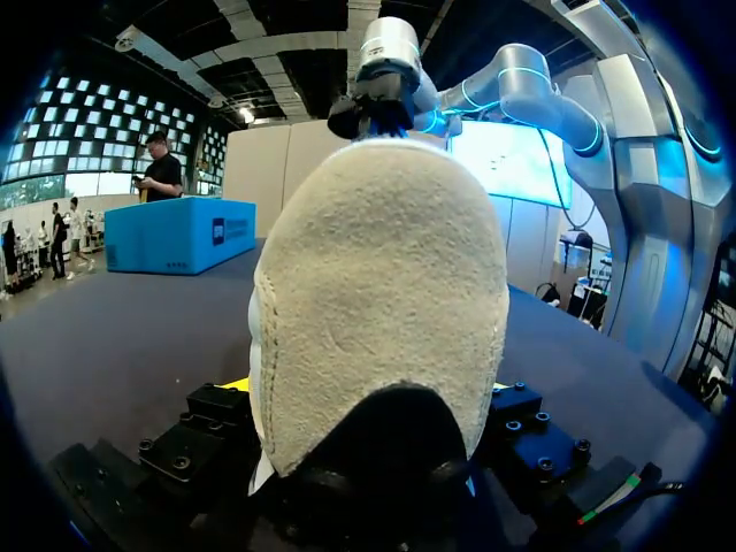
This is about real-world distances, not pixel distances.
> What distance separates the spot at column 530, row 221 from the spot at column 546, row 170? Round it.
approximately 83 cm
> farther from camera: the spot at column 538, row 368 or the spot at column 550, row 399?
the spot at column 538, row 368
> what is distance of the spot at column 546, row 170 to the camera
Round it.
approximately 137 cm
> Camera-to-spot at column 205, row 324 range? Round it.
approximately 20 cm
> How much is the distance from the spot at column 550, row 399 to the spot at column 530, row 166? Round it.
approximately 201 cm
